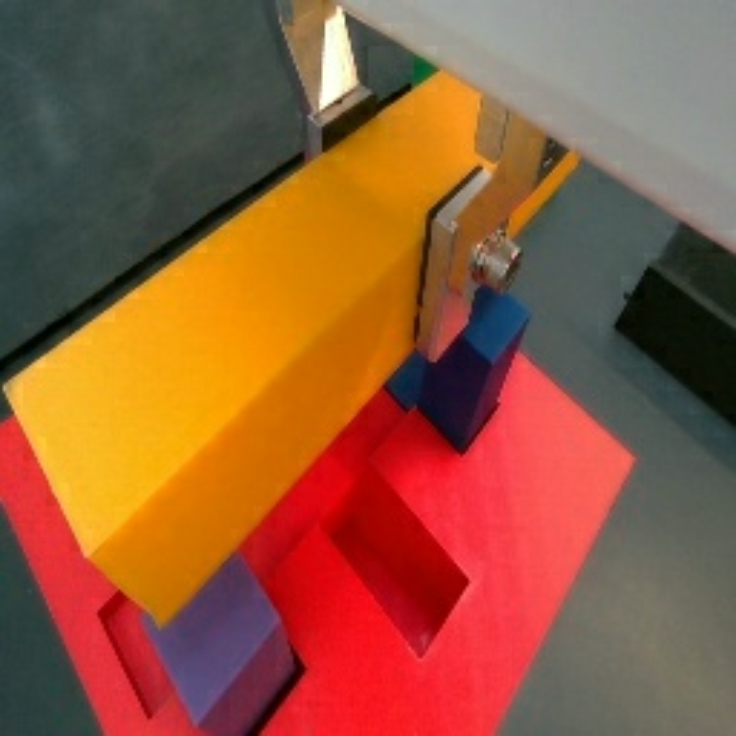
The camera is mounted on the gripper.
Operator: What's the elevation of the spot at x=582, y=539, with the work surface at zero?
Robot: 5.3 centimeters
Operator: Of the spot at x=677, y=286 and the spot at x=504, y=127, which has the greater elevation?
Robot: the spot at x=504, y=127
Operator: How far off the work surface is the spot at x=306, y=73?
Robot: 18.6 centimeters
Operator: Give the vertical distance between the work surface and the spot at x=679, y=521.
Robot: 0.0 centimeters
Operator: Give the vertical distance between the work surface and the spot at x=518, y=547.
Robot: 5.3 centimeters
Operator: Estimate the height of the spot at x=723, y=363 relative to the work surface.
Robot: 2.8 centimeters
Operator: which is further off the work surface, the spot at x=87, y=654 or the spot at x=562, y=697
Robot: the spot at x=87, y=654
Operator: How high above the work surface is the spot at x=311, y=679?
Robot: 5.2 centimeters
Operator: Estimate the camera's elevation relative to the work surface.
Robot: 24.8 centimeters
